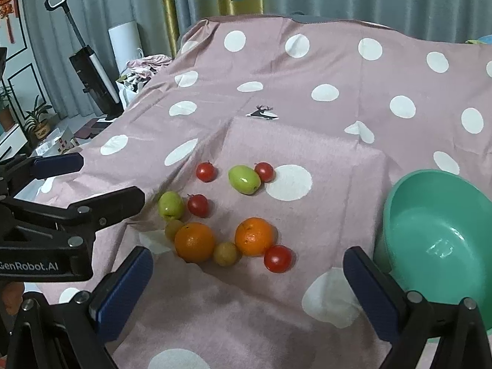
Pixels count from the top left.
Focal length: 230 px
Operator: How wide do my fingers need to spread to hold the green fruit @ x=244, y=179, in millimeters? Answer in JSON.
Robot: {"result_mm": 46}
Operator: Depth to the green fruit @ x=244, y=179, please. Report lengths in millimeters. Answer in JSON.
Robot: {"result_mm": 301}
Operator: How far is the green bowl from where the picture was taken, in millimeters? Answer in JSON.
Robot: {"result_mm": 231}
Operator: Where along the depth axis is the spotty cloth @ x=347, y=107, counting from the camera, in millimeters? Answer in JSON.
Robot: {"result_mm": 460}
